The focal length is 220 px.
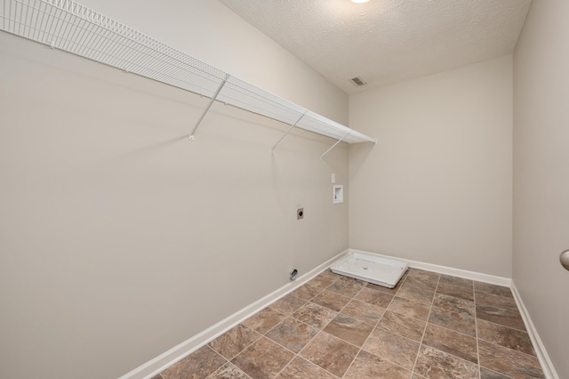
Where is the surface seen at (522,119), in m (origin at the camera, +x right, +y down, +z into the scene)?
(2.17, -0.64, 2.05)

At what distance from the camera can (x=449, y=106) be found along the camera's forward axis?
276 cm

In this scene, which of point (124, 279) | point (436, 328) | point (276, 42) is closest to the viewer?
point (124, 279)

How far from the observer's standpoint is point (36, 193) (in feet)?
3.29

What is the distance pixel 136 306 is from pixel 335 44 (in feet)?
8.88

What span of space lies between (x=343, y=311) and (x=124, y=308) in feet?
5.58

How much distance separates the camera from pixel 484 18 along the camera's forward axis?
1.88 metres

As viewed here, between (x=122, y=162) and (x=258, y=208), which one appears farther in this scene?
(x=258, y=208)

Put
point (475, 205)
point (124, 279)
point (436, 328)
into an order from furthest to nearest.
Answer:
point (475, 205)
point (436, 328)
point (124, 279)

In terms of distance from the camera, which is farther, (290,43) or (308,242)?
(308,242)

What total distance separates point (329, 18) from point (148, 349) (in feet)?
8.96

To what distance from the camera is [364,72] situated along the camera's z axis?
2.81m

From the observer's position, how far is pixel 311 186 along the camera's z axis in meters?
2.72

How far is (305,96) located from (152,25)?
5.31ft

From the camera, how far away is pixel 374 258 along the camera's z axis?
327cm

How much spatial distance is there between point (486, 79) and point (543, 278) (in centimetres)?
220

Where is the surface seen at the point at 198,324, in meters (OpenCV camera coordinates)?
(-0.62, 0.97, 1.62)

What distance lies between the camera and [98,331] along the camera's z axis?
1.17m

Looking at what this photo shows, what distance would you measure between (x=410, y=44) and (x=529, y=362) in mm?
2694

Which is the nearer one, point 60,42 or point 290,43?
point 60,42

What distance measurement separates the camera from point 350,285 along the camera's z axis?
8.45ft

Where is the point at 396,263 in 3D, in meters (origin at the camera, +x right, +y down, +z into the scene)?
(1.52, 1.01, 3.07)

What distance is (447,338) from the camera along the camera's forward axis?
1.68 m
